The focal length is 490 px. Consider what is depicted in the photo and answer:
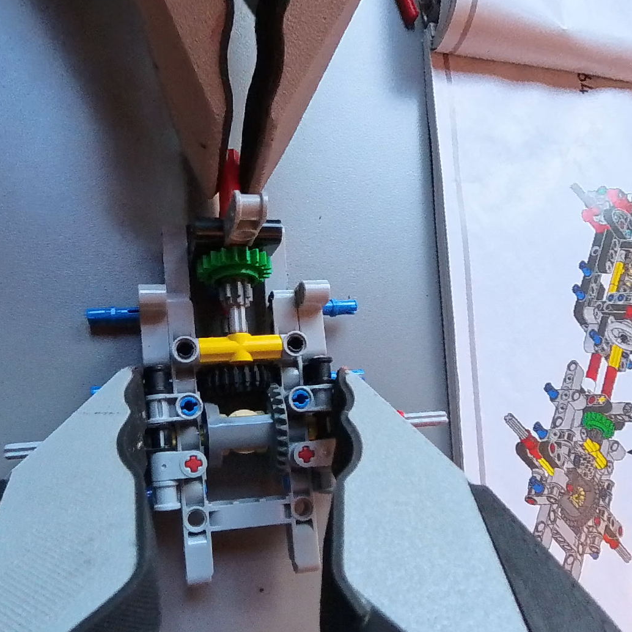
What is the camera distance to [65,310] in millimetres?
149

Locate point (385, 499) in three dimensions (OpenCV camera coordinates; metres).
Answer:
(0.012, 0.034, 0.086)

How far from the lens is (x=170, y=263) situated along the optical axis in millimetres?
154

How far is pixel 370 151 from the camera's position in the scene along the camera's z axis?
0.21 metres

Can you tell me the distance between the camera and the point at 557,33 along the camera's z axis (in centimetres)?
22.8

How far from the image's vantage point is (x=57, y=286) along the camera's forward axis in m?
0.15

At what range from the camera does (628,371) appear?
0.21 m

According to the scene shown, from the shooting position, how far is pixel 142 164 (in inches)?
6.79

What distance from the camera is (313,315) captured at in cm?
15.8

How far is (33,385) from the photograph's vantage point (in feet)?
0.46
